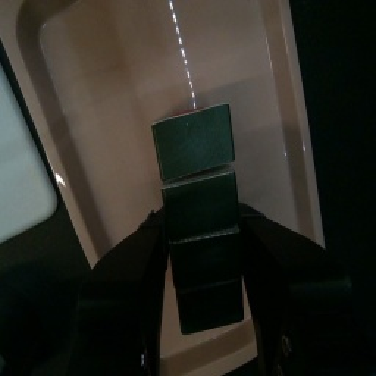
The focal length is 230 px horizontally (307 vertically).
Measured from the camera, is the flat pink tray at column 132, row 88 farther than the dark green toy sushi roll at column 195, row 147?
yes

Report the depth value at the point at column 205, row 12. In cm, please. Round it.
14

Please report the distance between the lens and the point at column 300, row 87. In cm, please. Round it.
15

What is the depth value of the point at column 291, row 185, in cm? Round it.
17

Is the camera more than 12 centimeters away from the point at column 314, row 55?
yes

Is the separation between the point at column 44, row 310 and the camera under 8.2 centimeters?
no

